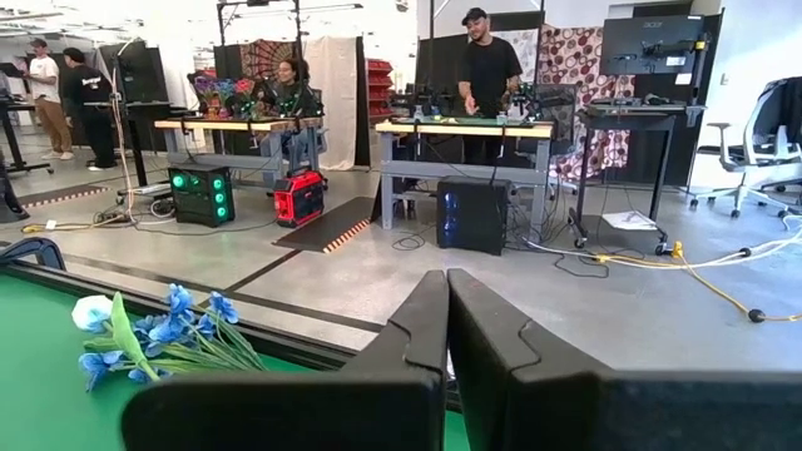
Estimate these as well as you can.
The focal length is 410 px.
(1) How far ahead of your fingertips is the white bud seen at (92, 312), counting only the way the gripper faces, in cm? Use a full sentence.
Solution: To be level with the white bud seen at (92, 312), the gripper must still advance 25.0 cm.
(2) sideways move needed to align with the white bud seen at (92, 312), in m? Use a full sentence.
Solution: With respect to the gripper tips, the lateral displacement of the white bud seen at (92, 312) is 0.319 m to the left.
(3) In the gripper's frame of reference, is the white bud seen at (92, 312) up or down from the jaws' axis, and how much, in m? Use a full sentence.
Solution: The TCP, moving up or down in the gripper's own frame to center on the white bud seen at (92, 312), needs to go 0.171 m down.
